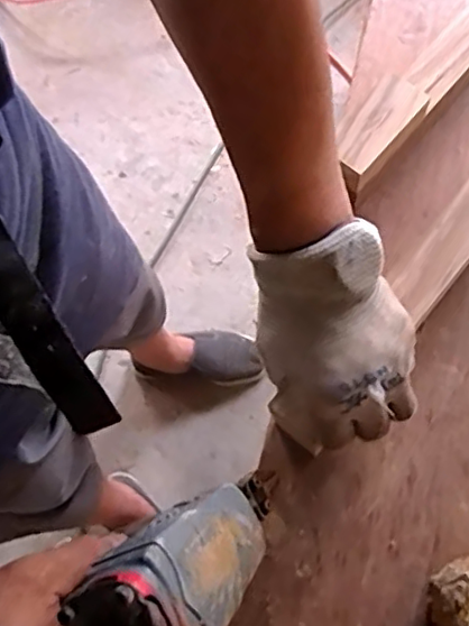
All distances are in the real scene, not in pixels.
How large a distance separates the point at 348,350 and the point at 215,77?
176 millimetres

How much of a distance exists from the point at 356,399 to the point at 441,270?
181mm

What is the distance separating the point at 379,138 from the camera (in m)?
0.535

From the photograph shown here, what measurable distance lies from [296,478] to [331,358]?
15.5 cm

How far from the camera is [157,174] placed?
162.7 centimetres

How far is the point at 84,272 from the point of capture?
666 mm

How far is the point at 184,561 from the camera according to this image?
1.052 feet

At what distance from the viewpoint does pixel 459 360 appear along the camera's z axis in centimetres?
54.6

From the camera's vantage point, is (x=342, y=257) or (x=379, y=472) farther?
(x=379, y=472)

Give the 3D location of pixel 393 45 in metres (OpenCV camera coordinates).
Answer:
(0.168, -0.282, 0.667)

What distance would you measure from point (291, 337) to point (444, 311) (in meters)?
0.215

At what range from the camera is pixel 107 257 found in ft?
2.366

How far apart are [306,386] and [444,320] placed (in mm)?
207

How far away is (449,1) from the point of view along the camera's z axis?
2.243 feet

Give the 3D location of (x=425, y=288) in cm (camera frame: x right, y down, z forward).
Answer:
(16.0, -2.1, 53.1)

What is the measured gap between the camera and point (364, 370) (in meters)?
0.400

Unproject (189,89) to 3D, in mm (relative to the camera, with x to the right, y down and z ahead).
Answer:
(-116, -610, 1789)

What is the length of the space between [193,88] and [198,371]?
0.818m

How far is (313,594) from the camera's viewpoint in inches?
19.35

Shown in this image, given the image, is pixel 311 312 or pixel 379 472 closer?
pixel 311 312
